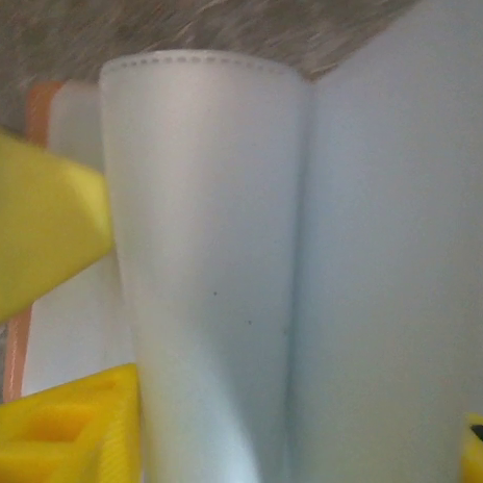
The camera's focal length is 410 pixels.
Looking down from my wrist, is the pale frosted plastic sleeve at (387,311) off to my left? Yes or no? no
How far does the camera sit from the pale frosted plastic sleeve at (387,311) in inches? about 3.4 in
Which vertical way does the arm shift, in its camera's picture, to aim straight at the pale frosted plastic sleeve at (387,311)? up
